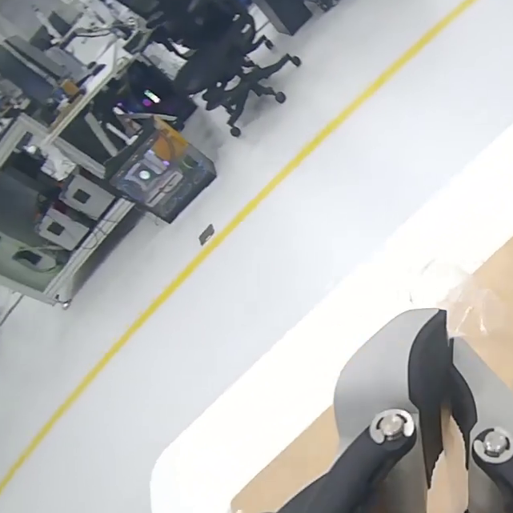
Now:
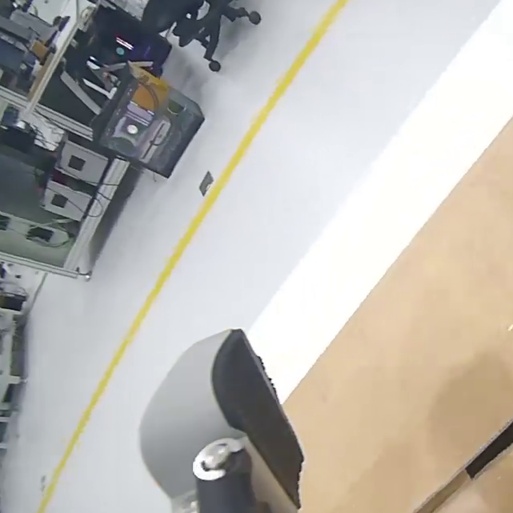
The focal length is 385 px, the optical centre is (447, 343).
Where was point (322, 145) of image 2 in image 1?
[324, 217]
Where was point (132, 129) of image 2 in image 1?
[144, 175]
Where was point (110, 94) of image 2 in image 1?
[129, 140]
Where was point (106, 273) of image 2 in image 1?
[86, 304]
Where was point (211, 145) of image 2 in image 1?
[218, 201]
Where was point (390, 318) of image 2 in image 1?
hidden
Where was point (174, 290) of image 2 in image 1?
[152, 330]
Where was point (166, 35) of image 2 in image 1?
[195, 98]
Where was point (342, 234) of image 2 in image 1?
[336, 311]
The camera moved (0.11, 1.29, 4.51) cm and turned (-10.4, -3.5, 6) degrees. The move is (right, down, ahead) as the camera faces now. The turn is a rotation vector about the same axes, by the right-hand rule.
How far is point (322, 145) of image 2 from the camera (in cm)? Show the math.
Same point in image 1: (324, 217)
Lens distortion: small
With the camera's turn undone = (324, 217) rotated by (10.4, 3.5, -6) degrees = (324, 151)
Shift in y = 151 - 145 = 6 px, too small to triangulate
Estimated depth ~ 160.2 cm
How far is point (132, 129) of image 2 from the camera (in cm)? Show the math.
Same point in image 1: (144, 175)
Lens distortion: too large to triangulate
Estimated depth ~ 212.2 cm
